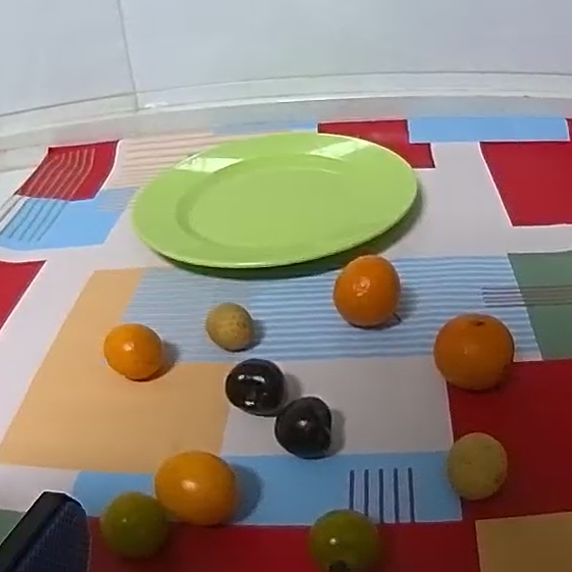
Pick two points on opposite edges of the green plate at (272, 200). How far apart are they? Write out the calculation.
Real size ≈ 21.7 cm
Opposite edges: (133, 222), (415, 178)
Size in pixels = √((415 - 133)² + (222 - 178)²) = 285 px
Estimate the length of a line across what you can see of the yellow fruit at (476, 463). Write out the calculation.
Real size ≈ 2.9 cm
Opposite edges: (476, 432), (476, 500)
Size in pixels = 500 - 432 = 68 px
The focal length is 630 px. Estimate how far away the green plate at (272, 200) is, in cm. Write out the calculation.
Depth = focal length · real size / size in pixels = 630 · 21.7 / 285 = 48.0 cm
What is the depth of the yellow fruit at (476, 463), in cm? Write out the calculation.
Depth = focal length · real size / size in pixels = 630 · 2.9 / 68 = 26.9 cm
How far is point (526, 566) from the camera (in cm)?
23.5
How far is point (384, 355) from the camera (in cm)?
34.6
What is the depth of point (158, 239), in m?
0.428
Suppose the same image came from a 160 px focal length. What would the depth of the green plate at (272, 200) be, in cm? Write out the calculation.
Depth = focal length · real size / size in pixels = 160 · 21.7 / 285 = 12.2 cm
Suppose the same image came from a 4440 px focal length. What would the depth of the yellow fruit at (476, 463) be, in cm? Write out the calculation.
Depth = focal length · real size / size in pixels = 4440 · 2.9 / 68 = 189.4 cm
